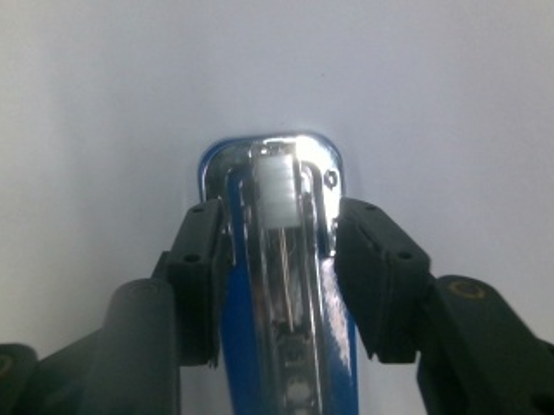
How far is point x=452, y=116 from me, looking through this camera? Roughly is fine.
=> roughly 0.16 m
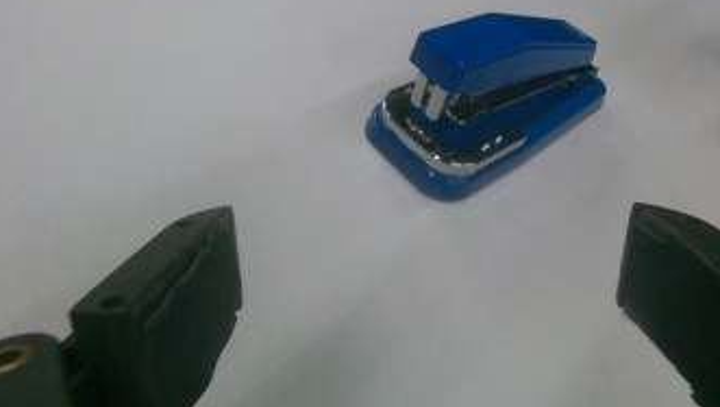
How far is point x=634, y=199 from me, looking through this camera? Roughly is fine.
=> roughly 0.21 m
